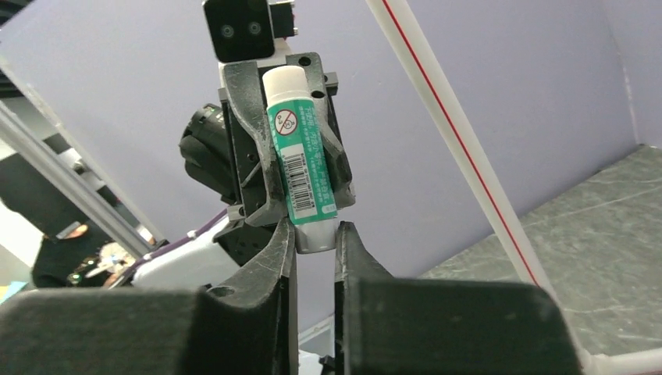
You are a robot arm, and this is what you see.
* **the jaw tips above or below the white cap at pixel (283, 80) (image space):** below
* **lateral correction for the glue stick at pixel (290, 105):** 0.013 meters to the left
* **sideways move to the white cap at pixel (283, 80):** 0.016 meters to the left
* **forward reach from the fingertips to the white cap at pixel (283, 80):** 0.040 meters
